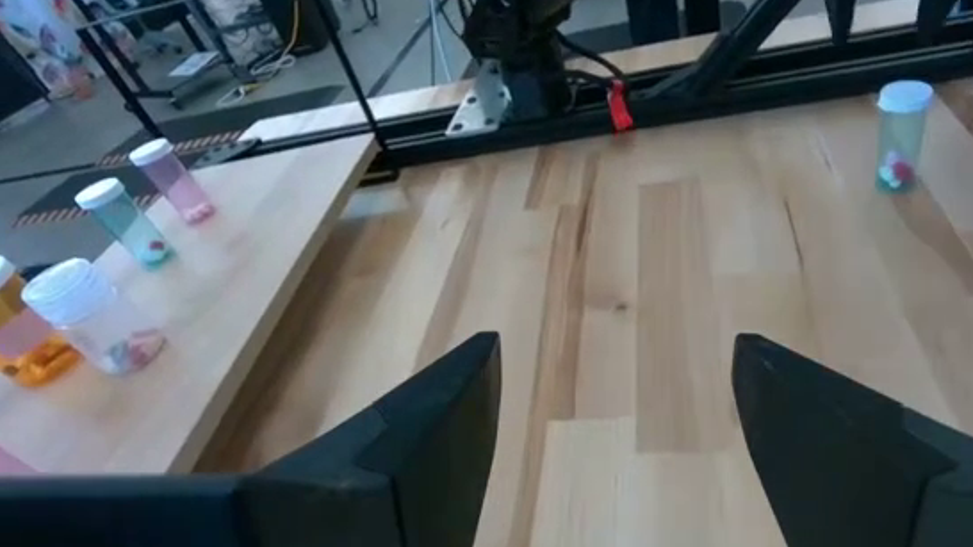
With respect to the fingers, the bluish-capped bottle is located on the right.
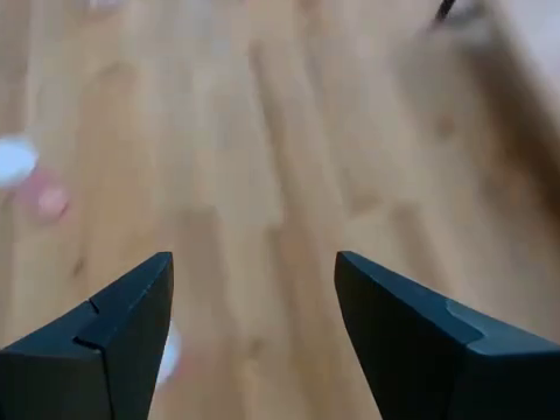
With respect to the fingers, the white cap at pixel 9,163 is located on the left.
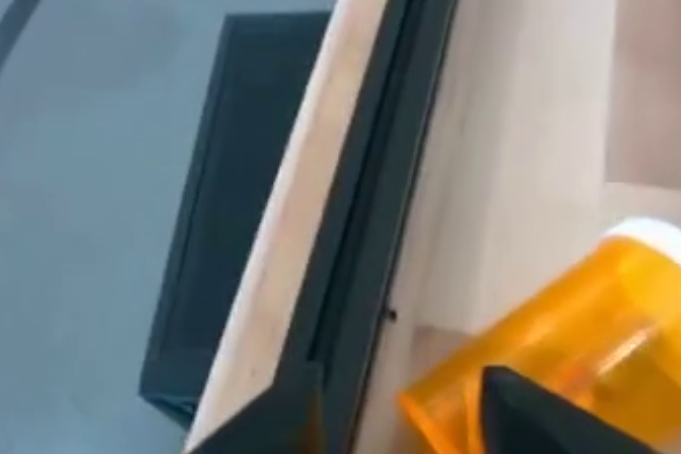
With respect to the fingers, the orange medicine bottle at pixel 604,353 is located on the right.
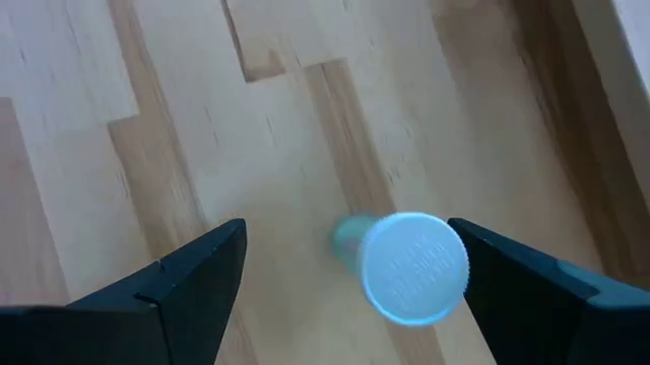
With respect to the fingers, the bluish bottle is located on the right.
